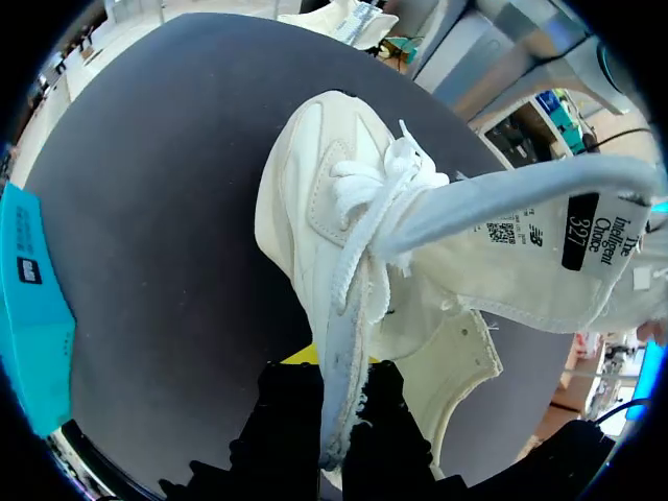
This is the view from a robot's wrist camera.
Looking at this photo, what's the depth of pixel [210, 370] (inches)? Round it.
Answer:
Roughly 7 in from the viewpoint.
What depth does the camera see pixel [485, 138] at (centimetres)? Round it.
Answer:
Somewhere near 125 cm.
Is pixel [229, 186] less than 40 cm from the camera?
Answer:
yes
